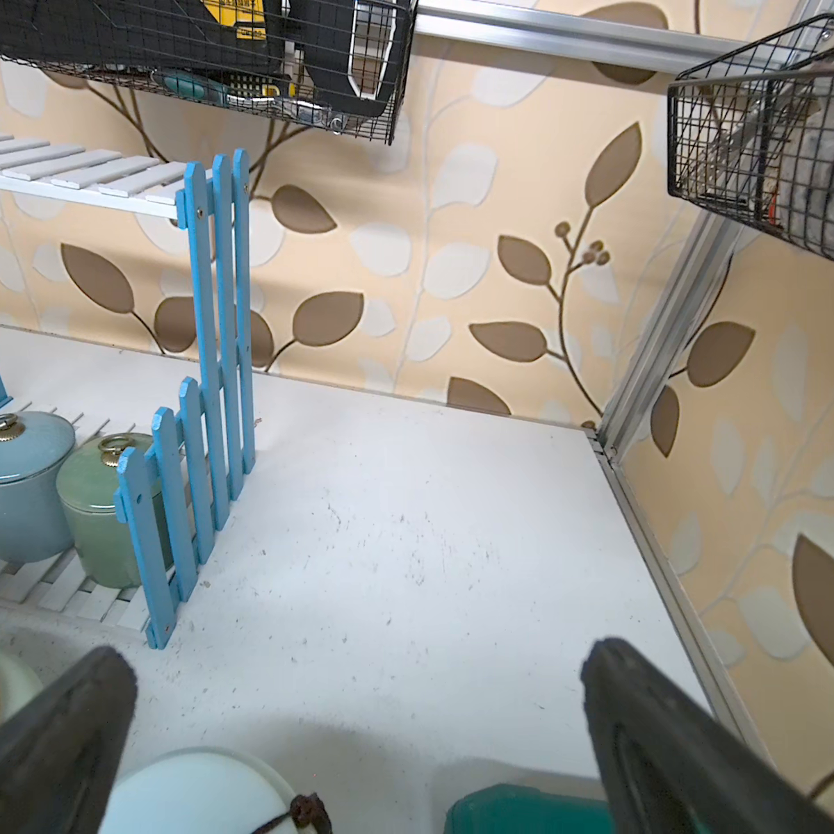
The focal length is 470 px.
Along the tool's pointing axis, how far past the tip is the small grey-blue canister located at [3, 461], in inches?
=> 8.6
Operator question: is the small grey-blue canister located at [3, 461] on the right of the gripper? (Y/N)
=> N
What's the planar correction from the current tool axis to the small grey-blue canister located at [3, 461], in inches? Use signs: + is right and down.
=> -9.9, 3.7
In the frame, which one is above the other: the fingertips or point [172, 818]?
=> the fingertips
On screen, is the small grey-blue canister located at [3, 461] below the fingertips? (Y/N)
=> N
